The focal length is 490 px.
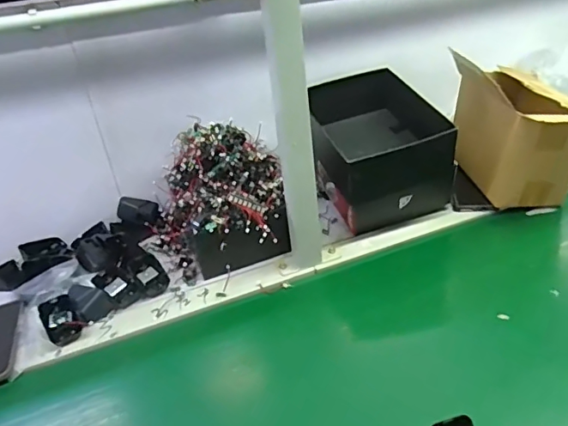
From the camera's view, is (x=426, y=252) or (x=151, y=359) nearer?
(x=151, y=359)

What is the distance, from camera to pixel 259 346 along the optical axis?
2.369ft

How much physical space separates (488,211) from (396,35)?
1.389 feet

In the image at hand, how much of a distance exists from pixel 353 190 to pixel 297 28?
0.257 m

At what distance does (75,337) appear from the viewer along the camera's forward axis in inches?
27.19

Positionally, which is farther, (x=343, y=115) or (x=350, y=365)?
(x=343, y=115)

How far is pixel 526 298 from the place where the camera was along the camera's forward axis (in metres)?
0.757

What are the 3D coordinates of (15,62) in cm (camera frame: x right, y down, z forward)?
(-40.4, -22.6, 75.9)

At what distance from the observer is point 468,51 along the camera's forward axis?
110.2cm

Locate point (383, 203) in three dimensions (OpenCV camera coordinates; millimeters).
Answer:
(164, -15, 809)

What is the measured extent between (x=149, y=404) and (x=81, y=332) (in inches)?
5.58

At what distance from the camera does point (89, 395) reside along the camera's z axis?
62.1 cm

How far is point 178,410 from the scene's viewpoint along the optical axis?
664 millimetres

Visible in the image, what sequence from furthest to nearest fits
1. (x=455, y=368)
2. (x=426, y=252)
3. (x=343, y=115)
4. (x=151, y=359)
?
1. (x=343, y=115)
2. (x=426, y=252)
3. (x=455, y=368)
4. (x=151, y=359)

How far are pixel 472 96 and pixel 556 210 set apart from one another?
0.254m

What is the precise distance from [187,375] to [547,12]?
42.38 inches

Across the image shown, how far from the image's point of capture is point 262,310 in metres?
0.731

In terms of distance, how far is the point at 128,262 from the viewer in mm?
790

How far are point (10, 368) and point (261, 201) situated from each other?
0.402 meters

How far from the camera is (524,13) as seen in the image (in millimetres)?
1079

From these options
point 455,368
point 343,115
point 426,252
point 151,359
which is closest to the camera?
point 151,359

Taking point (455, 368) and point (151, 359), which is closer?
point (151, 359)

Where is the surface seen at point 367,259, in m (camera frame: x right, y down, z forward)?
(0.135, 0.075, 0.792)
